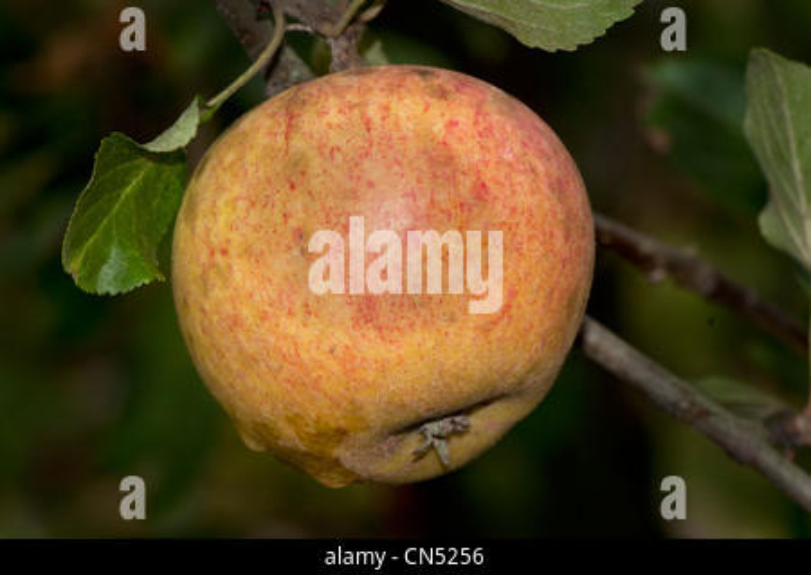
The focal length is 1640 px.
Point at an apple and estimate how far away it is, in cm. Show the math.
Location: (382, 271)
Edges: (227, 411), (545, 127)
Apparent span = sqrt((545 - 227)**2 + (411 - 127)**2) = 426 px
True span ~ 7.2 cm
Distance from the camera = focal length * true span / apparent span = 1640 * 7.2 / 426 = 27.7 cm
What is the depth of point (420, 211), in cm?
27.0
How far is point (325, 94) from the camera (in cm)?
28.4
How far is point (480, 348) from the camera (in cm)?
27.7
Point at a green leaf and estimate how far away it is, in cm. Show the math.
Location: (123, 215)
Edges: (92, 291), (175, 125)
Apparent span = sqrt((175 - 92)**2 + (291 - 125)**2) = 186 px
True span ~ 3.3 cm
Distance from the camera = focal length * true span / apparent span = 1640 * 3.3 / 186 = 29.1 cm
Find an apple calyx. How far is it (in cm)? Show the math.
Location: (442, 435)
Edges: (415, 455), (465, 415)
Apparent span = sqrt((465 - 415)**2 + (455 - 415)**2) = 64 px
True span ~ 1.2 cm
Distance from the camera = focal length * true span / apparent span = 1640 * 1.2 / 64 = 30.8 cm
